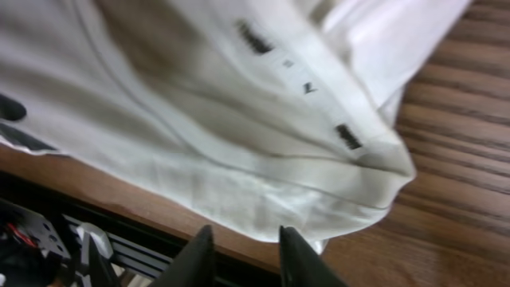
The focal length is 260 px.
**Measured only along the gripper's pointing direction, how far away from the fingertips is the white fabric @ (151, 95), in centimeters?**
6.3 centimeters forward.

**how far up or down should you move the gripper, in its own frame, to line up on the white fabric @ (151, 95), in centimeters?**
3.7 centimeters up.

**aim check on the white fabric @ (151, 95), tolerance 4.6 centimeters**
no

